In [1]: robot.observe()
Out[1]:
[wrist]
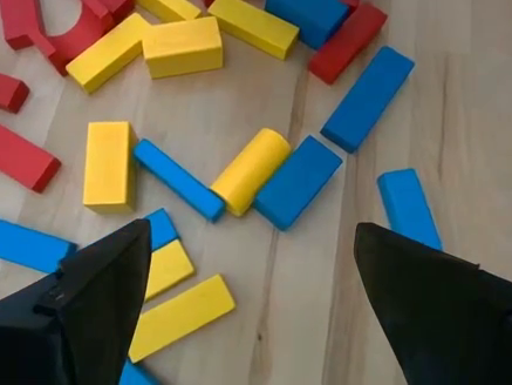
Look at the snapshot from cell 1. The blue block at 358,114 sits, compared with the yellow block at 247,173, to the right in the photo.
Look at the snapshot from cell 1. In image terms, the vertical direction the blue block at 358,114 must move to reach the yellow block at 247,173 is down.
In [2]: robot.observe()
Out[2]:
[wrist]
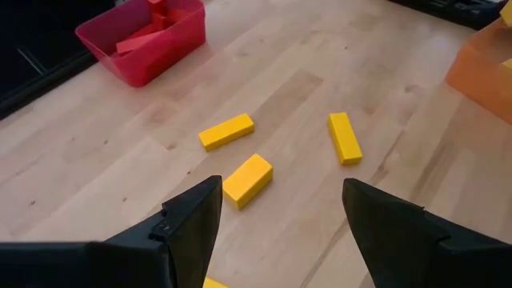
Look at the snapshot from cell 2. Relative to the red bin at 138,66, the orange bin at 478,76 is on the right in the image.
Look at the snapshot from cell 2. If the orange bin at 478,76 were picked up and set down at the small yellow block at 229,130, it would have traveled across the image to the left.
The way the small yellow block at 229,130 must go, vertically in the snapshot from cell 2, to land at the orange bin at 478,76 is up.
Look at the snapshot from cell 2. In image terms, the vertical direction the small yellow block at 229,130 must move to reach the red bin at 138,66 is up.
